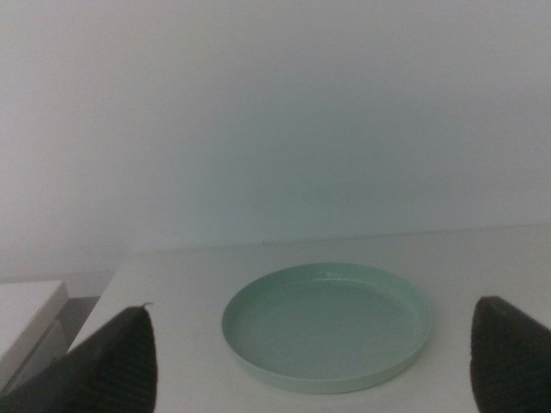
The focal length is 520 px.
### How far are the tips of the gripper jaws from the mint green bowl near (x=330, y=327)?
Approximately 358 millimeters.

